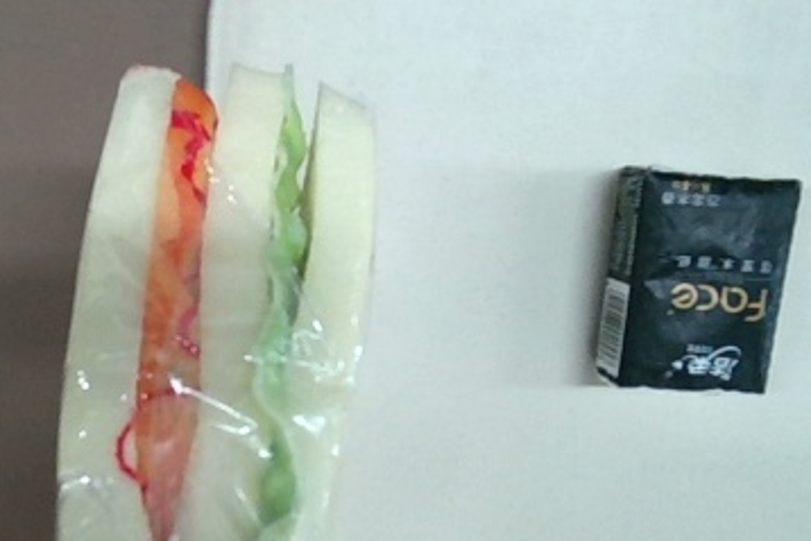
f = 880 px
> Would the black box at pixel x=694, y=279 turn out too wide for fingers spreading to 9.4 cm?
(1) No
(2) Yes
(1)
> Please say which way the black box at pixel x=694, y=279 must be moved horizontally for it to be centred in this photo.
(1) right
(2) left
(2)
